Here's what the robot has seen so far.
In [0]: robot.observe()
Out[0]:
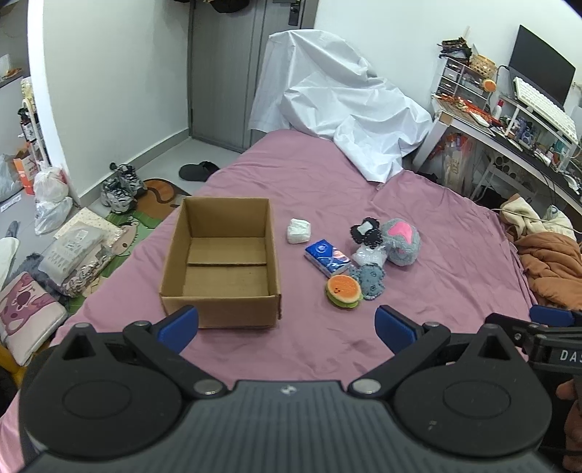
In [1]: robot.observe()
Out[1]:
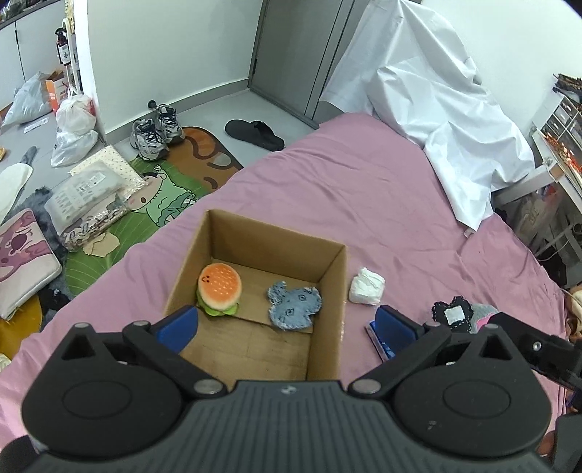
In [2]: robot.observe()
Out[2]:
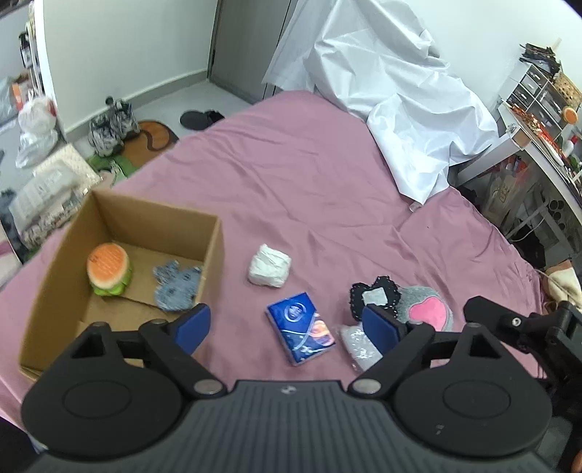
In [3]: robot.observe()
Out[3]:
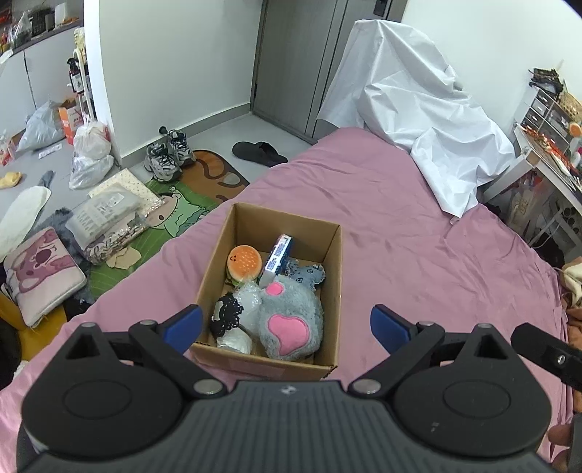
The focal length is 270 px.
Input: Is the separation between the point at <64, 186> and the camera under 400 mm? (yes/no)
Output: No
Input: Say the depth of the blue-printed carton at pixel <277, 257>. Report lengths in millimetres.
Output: 358
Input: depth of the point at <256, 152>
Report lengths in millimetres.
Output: 1253
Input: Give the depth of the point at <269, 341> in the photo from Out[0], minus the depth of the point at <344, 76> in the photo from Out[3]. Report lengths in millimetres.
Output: -379
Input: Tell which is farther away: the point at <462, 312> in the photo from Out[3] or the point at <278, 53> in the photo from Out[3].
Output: point at <278, 53> in the photo from Out[3]
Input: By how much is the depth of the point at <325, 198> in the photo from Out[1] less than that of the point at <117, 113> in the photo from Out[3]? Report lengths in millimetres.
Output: 506
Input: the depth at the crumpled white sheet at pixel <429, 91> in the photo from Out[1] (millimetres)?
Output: 618
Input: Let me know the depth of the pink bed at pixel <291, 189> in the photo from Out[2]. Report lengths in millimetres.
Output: 407
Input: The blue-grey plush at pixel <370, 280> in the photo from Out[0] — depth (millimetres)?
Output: 442
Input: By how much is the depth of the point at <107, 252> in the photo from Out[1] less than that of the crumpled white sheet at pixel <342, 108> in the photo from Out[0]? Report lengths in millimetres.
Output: 137
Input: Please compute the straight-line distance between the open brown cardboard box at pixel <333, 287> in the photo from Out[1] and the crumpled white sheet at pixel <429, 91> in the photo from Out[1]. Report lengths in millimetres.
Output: 696
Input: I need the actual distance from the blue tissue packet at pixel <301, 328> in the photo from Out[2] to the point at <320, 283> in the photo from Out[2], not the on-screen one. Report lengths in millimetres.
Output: 73
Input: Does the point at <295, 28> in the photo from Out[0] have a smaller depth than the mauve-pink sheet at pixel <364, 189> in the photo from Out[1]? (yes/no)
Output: No
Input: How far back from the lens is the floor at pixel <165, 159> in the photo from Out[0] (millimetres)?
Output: 1493
